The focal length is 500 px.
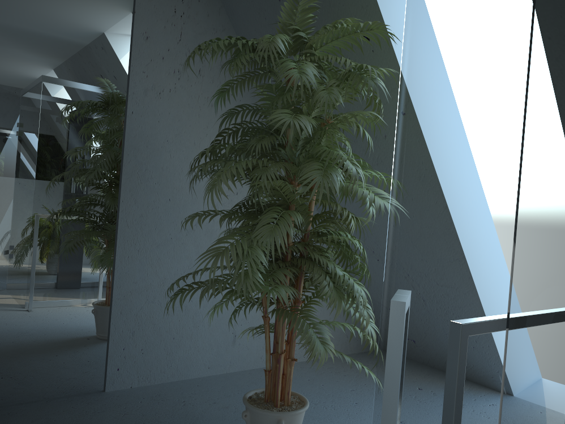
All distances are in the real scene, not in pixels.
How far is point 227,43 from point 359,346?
280cm

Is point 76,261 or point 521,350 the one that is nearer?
point 521,350

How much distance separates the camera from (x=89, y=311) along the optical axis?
2696 millimetres

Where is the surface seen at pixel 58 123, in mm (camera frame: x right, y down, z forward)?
(-1136, -451, 2555)

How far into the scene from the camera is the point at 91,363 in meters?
2.71

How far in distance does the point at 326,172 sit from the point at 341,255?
62 cm

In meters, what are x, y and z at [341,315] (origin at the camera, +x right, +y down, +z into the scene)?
(0.45, 0.78, 3.81)

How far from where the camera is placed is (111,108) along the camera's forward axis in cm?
271

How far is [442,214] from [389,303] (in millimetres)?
98

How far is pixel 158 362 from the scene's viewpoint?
2.93m

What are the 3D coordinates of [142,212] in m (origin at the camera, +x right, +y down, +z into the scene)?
(-0.79, 0.00, 2.83)

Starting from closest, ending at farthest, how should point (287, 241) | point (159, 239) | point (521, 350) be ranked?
point (521, 350), point (287, 241), point (159, 239)

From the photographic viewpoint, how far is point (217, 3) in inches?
120

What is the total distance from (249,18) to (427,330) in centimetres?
281

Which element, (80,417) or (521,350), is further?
(80,417)

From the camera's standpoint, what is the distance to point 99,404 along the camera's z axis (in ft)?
8.48

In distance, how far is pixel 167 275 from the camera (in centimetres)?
294

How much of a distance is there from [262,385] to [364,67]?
2.09 meters

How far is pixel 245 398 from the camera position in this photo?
2.13 metres

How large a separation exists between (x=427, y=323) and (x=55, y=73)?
2.56 metres

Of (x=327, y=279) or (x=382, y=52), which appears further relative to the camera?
(x=382, y=52)

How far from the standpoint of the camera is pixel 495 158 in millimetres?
450

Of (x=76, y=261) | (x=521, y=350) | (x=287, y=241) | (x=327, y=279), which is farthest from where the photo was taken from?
(x=76, y=261)
